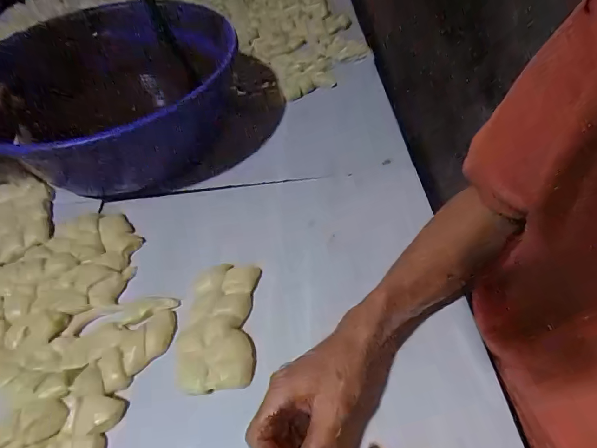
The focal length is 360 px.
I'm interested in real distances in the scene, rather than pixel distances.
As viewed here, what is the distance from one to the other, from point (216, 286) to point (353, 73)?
0.546 m

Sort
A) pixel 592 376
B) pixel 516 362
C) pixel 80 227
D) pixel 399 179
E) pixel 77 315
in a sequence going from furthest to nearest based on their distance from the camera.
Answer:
pixel 399 179 → pixel 80 227 → pixel 77 315 → pixel 516 362 → pixel 592 376

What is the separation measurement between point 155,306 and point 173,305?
2.2 centimetres

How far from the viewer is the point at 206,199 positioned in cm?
56.9

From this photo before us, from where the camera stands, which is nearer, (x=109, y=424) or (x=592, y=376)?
(x=592, y=376)

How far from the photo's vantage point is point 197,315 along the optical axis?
16.77 inches

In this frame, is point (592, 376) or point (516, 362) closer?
point (592, 376)

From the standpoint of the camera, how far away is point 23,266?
486 millimetres

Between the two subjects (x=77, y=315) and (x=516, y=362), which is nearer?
(x=516, y=362)

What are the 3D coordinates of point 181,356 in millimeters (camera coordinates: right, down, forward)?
(-127, 144, 395)

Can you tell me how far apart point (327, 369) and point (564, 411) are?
0.673 feet

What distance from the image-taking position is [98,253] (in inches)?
19.44

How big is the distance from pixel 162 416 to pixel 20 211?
436 mm

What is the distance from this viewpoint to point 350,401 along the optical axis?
0.287 meters

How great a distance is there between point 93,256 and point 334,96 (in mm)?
532

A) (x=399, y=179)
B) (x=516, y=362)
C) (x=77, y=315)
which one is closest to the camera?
(x=516, y=362)

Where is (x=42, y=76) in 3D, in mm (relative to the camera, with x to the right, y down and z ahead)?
(-330, -191, 468)

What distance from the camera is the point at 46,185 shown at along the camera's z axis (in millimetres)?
584

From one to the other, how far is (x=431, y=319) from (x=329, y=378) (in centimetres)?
17.3

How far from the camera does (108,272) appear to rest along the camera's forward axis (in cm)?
47.8

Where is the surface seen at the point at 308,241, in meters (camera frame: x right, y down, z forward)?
(0.017, 0.031, 0.630)

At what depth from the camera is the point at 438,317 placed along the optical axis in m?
0.412

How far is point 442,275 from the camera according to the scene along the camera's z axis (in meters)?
0.364
